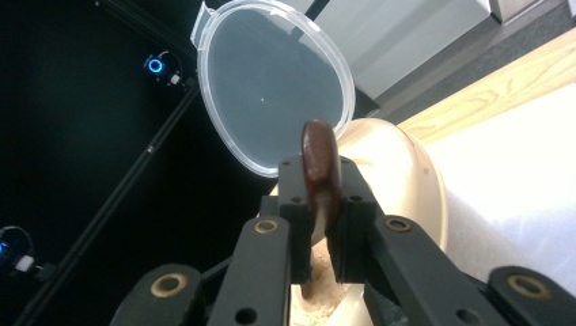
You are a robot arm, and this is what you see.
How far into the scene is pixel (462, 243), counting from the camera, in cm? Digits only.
15.1
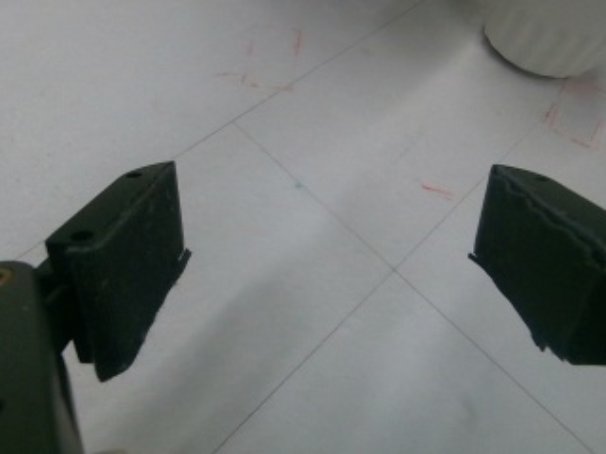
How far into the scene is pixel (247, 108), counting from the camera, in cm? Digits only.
18.2
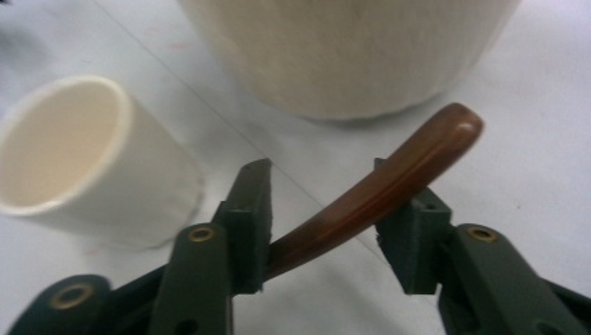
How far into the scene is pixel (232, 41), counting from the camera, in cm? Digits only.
12.3
